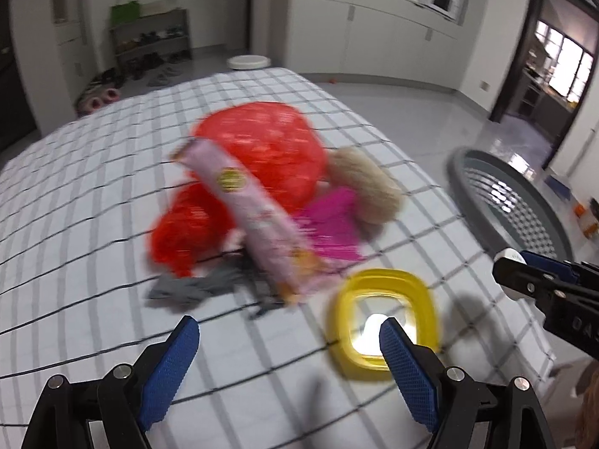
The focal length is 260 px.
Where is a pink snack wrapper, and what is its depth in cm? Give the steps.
Location: (278, 246)
Edges: (239, 227), (274, 201)
Size in the image = √((274 − 239)² + (227 − 201)²) = 44 px
Actual size ≈ 2.7 cm
Depth = focal length × actual size / size in the image = 260 × 2.7 / 44 = 16.0 cm
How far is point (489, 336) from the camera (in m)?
0.16
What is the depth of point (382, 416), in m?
0.13
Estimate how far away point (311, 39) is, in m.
1.21
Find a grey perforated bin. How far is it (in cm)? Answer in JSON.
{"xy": [504, 210], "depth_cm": 35.4}
